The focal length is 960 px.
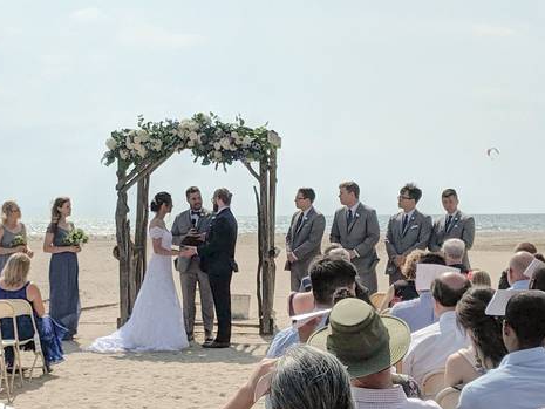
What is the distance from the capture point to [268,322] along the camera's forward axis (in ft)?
45.1

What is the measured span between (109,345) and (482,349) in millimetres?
7993

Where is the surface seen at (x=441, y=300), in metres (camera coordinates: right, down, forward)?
(1.03, 0.59, 5.99)

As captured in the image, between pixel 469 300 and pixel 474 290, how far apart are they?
7 cm

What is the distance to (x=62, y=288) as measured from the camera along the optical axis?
40.8 feet

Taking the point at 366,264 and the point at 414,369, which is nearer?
the point at 414,369

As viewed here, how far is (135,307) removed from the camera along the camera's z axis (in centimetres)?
1236

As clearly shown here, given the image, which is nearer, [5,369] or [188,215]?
[5,369]

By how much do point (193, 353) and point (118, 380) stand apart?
7.55 feet

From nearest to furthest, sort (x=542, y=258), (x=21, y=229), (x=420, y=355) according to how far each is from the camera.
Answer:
(x=420, y=355) < (x=542, y=258) < (x=21, y=229)

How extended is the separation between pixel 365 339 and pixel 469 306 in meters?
1.51

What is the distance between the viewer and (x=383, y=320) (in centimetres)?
384

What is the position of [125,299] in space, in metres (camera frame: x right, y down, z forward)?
(-2.10, 1.36, 13.57)

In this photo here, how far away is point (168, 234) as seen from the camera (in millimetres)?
12338

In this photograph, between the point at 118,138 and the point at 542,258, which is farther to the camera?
the point at 118,138

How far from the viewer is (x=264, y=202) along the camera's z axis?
13.8 meters

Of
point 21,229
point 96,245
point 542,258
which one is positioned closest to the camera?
point 542,258

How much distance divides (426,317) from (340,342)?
376 cm

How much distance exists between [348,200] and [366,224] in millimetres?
379

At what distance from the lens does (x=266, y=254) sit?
13.5 metres

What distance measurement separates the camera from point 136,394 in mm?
8998

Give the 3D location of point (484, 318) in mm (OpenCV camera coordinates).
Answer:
(1034, 559, 4770)

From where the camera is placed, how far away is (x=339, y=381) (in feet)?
8.25
